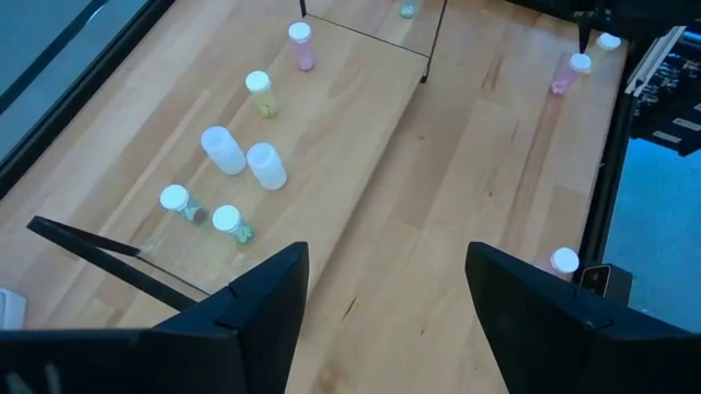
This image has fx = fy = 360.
[request] If the camera-carrying gripper advances 200 mm, do the fingertips travel past the point even with the pink bottle near 300,31? Return a boolean.
[reply] False
[request] Assess: does a 400 mm forward motion of the gripper take the fingertips past the small whitish bottle near 230,223? Return a boolean.
[reply] True
[request] Which way in the frame, right or left, does the pink bottle near 300,31 need to be nudged to align with the gripper?
[reply] right
[request] Relative to the gripper, is the small whitish bottle near 230,223 positioned on the left or the right in this image?
[reply] left
